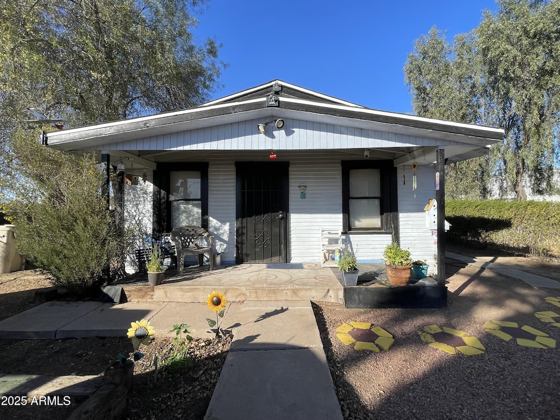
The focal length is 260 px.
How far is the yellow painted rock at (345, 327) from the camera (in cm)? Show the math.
Edges: (337, 327), (352, 328)
Physical span ≈ 19.4 cm
Span in the image = sqrt((352 - 337)^2 + (328 - 327)^2) = 15 px
Depth = focal length * physical span / span in the image = 260 * 19.4 / 15 = 336.3 cm
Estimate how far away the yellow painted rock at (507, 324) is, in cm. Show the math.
Edges: (493, 322), (518, 324)
Physical span ≈ 34.0 cm
Span in the image = sqrt((518 - 493)^2 + (324 - 322)^2) = 25 px
Depth = focal length * physical span / span in the image = 260 * 34.0 / 25 = 353.6 cm
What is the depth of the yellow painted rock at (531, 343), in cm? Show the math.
Edges: (516, 341), (545, 347)
Physical span ≈ 34.9 cm
Span in the image = sqrt((545 - 516)^2 + (347 - 341)^2) = 30 px
Depth = focal length * physical span / span in the image = 260 * 34.9 / 30 = 302.5 cm
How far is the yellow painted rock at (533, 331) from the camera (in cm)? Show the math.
Edges: (522, 326), (547, 336)
Physical span ≈ 34.6 cm
Span in the image = sqrt((547 - 522)^2 + (336 - 326)^2) = 27 px
Depth = focal length * physical span / span in the image = 260 * 34.6 / 27 = 333.2 cm
